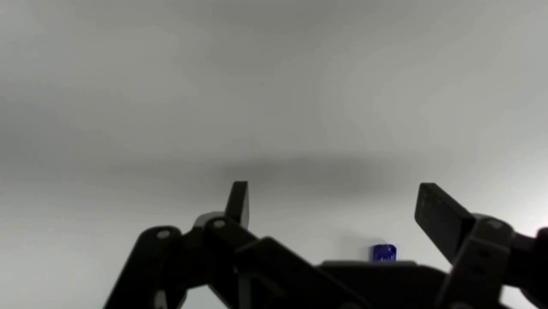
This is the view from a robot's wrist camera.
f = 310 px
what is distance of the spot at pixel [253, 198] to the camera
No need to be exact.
Approx. 23 centimetres
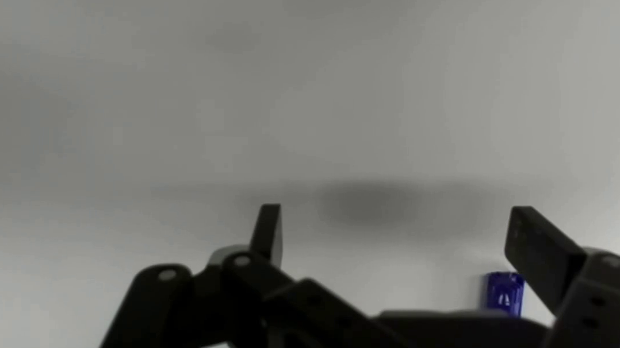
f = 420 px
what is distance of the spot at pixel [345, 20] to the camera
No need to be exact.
Approx. 17 centimetres
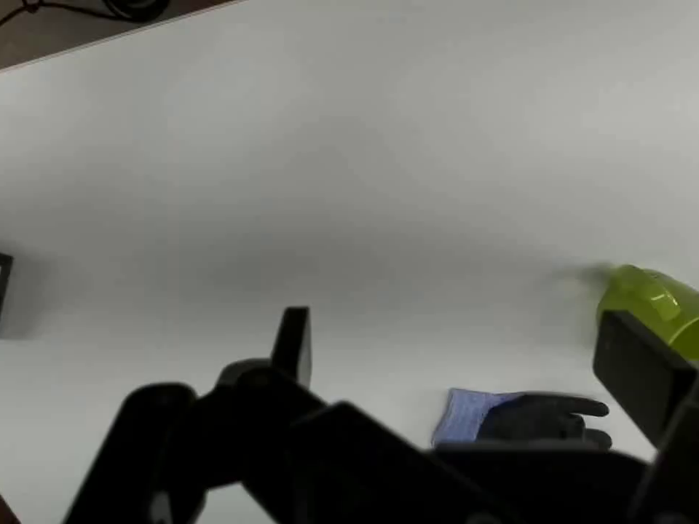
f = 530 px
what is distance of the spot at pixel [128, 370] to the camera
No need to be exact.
Approx. 50 centimetres
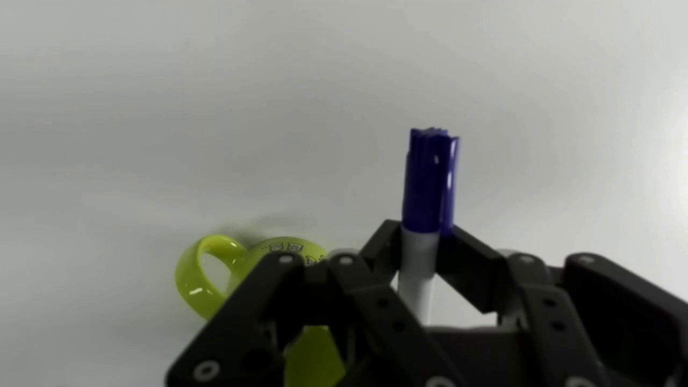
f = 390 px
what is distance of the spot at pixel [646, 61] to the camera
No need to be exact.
Approx. 28 centimetres
